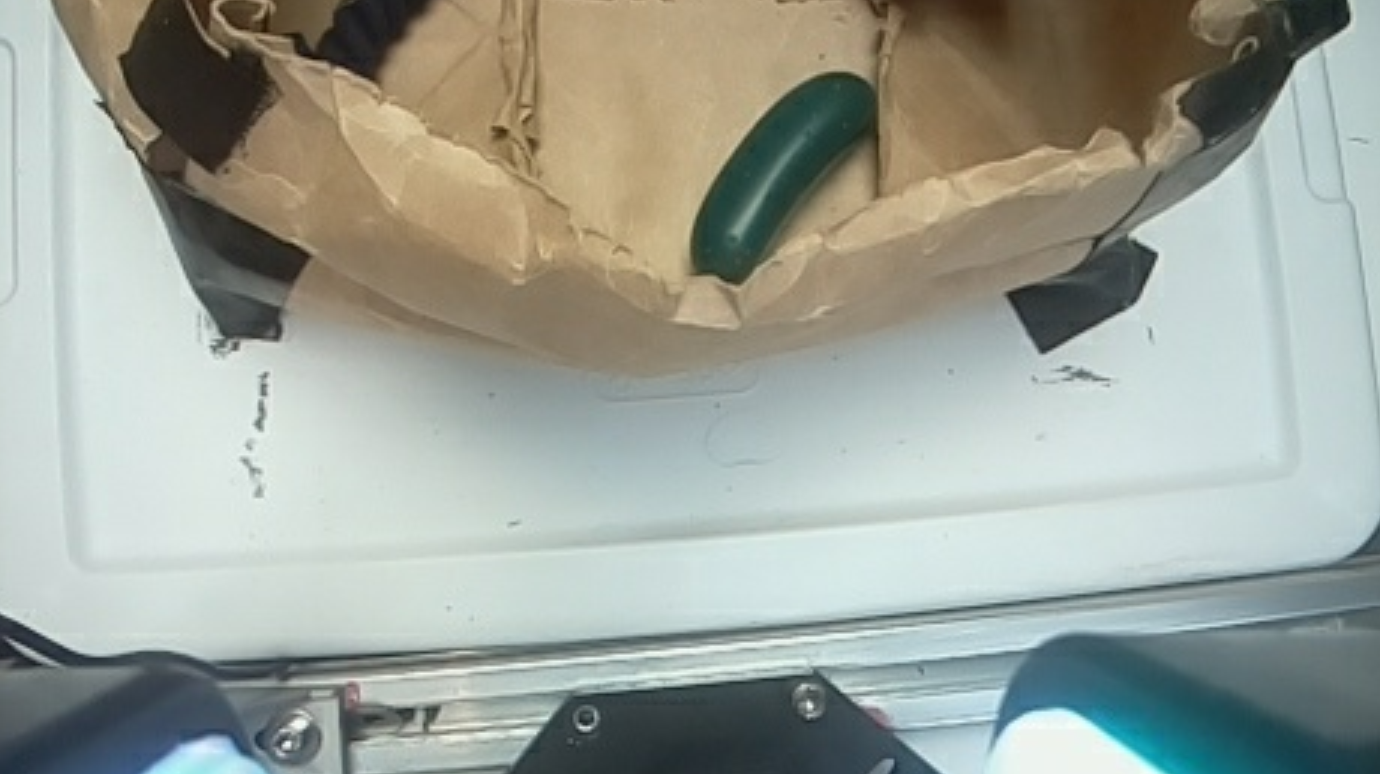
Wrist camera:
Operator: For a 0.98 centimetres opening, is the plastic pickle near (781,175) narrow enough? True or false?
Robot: False
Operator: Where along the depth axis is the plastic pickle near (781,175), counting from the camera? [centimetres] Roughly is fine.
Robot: 27
